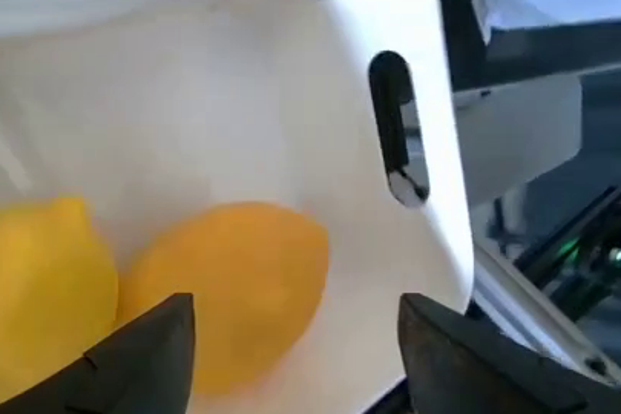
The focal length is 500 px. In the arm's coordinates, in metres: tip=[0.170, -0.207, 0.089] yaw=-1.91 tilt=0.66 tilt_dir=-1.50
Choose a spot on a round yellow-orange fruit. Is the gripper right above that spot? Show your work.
Round yellow-orange fruit: pixel (17, 296)
Where the gripper would land: (190, 281)
Gap right in the picture ≈ -0.051 m
Gap up in the picture ≈ 0.003 m
Picture right, in the arm's axes = (cos(yaw), sin(yaw)) = (cos(-1.91), sin(-1.91)) = (-0.333, -0.943)
Picture up, in the arm's axes = (-sin(yaw), cos(yaw)) = (0.943, -0.333)
Move = gap right × picture right + gap up × picture up = -0.051 × (-0.333, -0.943) + 0.003 × (0.943, -0.333) = (0.020, 0.047) m
Goal = tip + move = (0.170, -0.207) + (0.020, 0.047) = (0.190, -0.160) m
Distance to move = √(0.020² + 0.047²) = 0.051 m
Lined up (within 0.02 m)? 0.051 ≥ 0.02, so no
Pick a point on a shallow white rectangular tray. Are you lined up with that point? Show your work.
Shallow white rectangular tray: pixel (151, 88)
Where the gripper would land: (190, 281)
Gap right in the picture ≈ 0.005 m, ignoring height (the point only appears left of the landing spot because of the viewpoint)
Gap up in the picture ≈ 0.066 m
Picture right, in the arm's axes = (cos(yaw), sin(yaw)) = (cos(-1.91), sin(-1.91)) = (-0.333, -0.943)
Picture up, in the arm's axes = (-sin(yaw), cos(yaw)) = (0.943, -0.333)
Move = gap right × picture right + gap up × picture up = 0.005 × (-0.333, -0.943) + 0.066 × (0.943, -0.333) = (0.061, -0.027) m
Goal = tip + move = (0.170, -0.207) + (0.061, -0.027) = (0.231, -0.234) m
Distance to move = √(0.061² + (-0.027)²) = 0.067 m
Lined up (within 0.02 m)? 0.067 ≥ 0.02, so no
